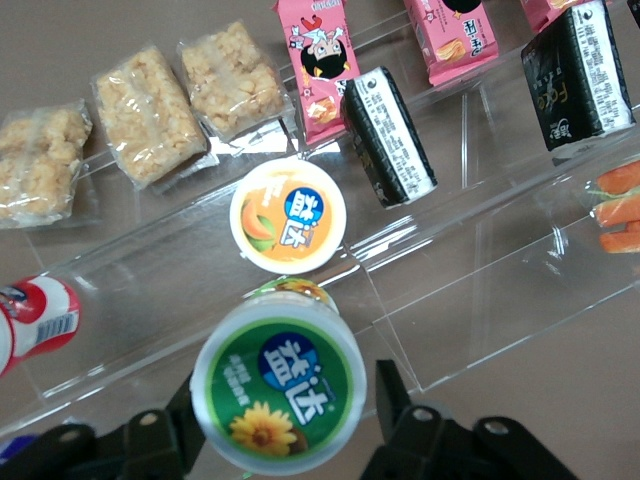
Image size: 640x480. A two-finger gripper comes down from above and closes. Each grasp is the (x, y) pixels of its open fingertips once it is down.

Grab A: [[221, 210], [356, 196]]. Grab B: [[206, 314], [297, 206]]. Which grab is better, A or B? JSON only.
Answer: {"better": "A", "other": "finger_hits_object"}

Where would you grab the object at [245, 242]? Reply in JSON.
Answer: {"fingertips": [[244, 272], [337, 166]]}

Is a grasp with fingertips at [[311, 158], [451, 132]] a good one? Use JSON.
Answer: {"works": false, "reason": "blocked"}

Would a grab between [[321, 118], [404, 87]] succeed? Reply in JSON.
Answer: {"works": true}

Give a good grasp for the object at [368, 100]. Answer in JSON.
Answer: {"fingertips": [[343, 165], [420, 130]]}

